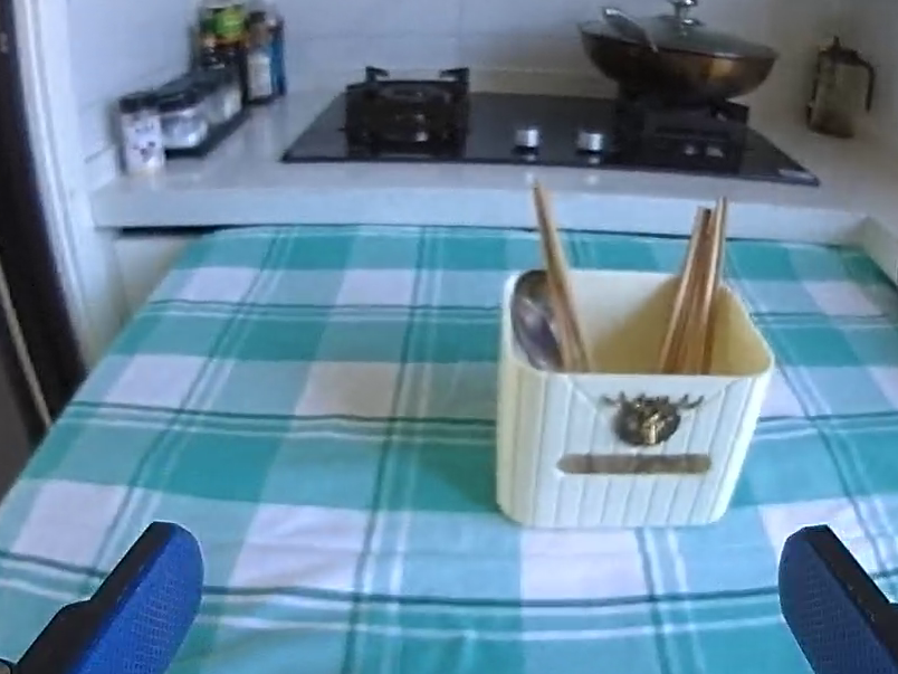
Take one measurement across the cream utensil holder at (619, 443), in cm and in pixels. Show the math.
Real size ≈ 15.6 cm
Edges: (499, 397), (761, 404)
Apparent size = sqrt((761 - 499)^2 + (404 - 397)^2) = 262 px
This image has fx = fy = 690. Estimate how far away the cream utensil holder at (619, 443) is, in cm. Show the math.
Depth = focal length * real size / apparent size = 690 * 15.6 / 262 = 41.1 cm
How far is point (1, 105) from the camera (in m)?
0.65
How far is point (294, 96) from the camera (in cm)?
123.3
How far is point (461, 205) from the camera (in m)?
0.81
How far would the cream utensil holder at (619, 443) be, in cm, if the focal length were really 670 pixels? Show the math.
Depth = focal length * real size / apparent size = 670 * 15.6 / 262 = 39.9 cm
